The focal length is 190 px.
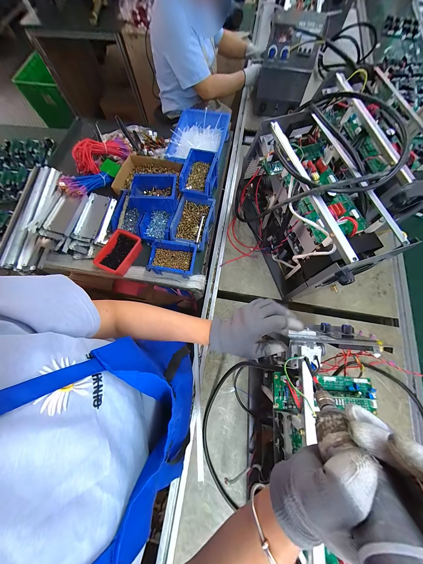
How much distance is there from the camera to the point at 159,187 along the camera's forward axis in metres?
0.638

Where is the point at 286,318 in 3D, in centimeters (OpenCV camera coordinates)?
(12.1, 5.9, 30.3)

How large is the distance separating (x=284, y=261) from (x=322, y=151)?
31.8 cm

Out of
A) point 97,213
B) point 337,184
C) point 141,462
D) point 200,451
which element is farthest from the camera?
point 97,213

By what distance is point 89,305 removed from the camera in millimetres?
283

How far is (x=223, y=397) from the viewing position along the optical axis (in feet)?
1.820

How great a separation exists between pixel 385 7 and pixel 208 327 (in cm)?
229.4

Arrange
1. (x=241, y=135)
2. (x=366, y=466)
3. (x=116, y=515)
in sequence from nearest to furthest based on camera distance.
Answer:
(x=366, y=466) < (x=116, y=515) < (x=241, y=135)

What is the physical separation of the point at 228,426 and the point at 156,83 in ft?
5.113

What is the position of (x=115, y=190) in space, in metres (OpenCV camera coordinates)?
(-0.357, -0.342, 0.700)

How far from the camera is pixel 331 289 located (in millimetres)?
648

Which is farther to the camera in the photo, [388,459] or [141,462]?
[141,462]

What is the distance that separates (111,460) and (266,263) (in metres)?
0.636

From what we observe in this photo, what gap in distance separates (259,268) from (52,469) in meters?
0.646

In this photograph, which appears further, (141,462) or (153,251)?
(153,251)

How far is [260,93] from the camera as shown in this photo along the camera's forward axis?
32.79 inches

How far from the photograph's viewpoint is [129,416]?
231 millimetres

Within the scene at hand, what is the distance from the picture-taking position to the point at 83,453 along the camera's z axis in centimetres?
16.7

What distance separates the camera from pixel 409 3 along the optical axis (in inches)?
45.61

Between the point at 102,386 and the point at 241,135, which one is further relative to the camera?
the point at 241,135

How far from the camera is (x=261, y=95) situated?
0.836m

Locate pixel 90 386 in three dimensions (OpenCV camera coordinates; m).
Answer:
(-0.129, 0.111, 0.201)

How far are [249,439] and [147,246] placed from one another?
697 mm
